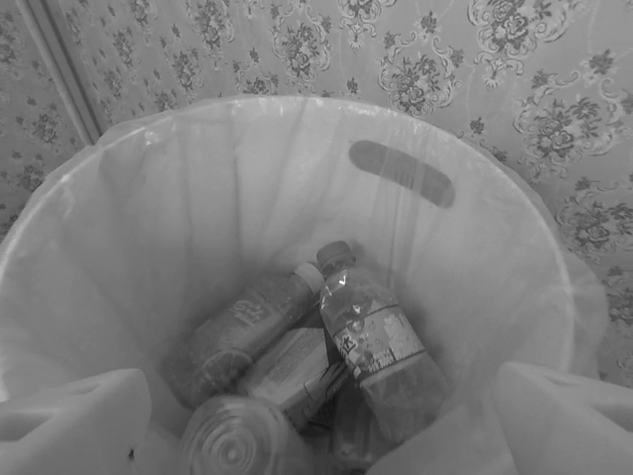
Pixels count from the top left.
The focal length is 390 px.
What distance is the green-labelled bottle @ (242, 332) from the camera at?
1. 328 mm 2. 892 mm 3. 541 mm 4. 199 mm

1

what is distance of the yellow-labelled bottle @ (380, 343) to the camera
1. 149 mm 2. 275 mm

2

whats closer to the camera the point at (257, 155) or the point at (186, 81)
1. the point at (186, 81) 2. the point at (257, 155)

2

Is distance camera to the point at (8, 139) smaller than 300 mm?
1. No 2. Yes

1

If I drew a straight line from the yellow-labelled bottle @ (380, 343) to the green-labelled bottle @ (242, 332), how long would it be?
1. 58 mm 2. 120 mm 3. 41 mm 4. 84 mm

2

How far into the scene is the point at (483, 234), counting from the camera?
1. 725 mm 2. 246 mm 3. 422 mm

2

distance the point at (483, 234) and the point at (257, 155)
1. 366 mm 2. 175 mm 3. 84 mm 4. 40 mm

2

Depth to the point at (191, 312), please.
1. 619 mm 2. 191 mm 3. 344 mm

3

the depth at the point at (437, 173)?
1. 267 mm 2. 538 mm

1

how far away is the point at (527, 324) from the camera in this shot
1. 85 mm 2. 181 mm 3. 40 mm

2

